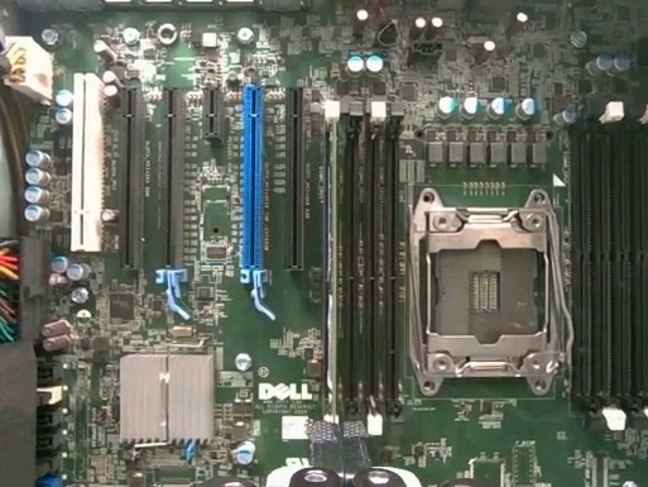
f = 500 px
1. How far is the CPU socket @ column 488, row 285 from me, looking through this camera?
From the viewpoint of this photo, the CPU socket @ column 488, row 285 is 25.2 cm away.
2. Work out how far the ram @ column 330, row 257 is from the camera's viewpoint.
The camera sees the ram @ column 330, row 257 at a depth of 25.0 cm.
3. Is the silver heatsink @ column 166, row 395 less than 10 cm from the camera?
no
4. how far is it the ram @ column 330, row 257 to the silver heatsink @ column 166, row 395
The direct distance between the ram @ column 330, row 257 and the silver heatsink @ column 166, row 395 works out to 10.5 cm.
5. How far off is the motherboard @ column 225, row 214 from whoever took this picture?
From the viewpoint of this photo, the motherboard @ column 225, row 214 is 25.3 cm away.
6. Range to the point at column 494, row 246?
The picture puts the point at column 494, row 246 at a depth of 25.1 cm.
7. i need the depth for the point at column 91, row 435
Seen from the camera, the point at column 91, row 435 lies at a depth of 24.6 cm.
